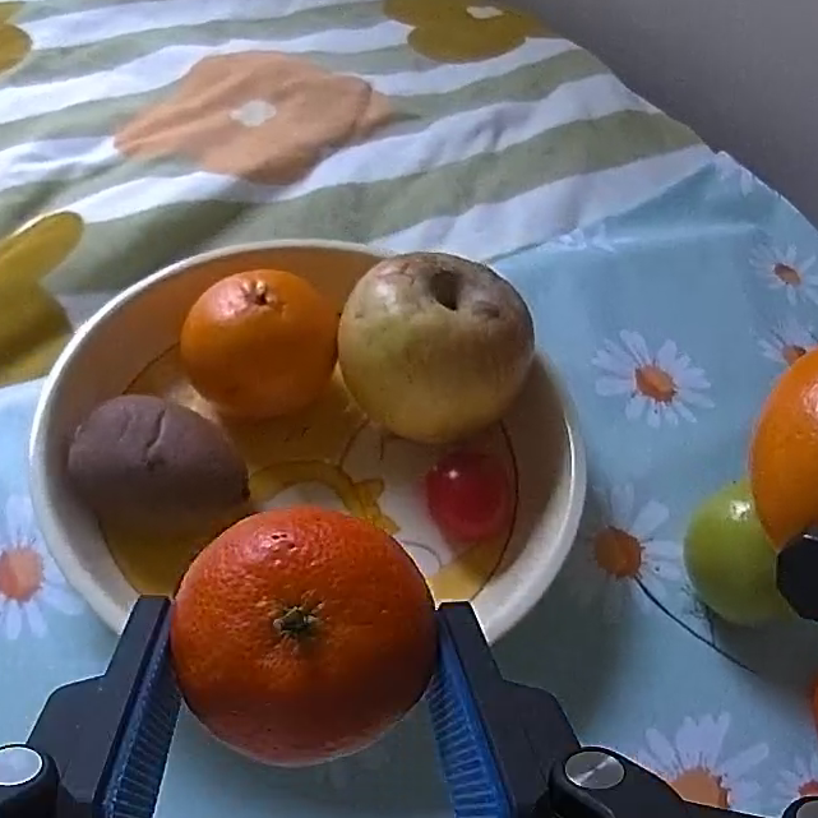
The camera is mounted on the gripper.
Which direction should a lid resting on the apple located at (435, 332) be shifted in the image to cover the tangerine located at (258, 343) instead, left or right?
Left.
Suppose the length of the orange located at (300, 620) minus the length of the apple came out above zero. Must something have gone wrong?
Yes.
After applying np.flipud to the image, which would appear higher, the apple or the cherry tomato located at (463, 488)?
The cherry tomato.
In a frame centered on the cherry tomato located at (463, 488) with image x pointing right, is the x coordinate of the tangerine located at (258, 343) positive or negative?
Negative.
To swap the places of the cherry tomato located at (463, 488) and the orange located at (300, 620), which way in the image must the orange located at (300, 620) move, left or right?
Right.
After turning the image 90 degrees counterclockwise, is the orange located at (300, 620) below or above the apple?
Below.
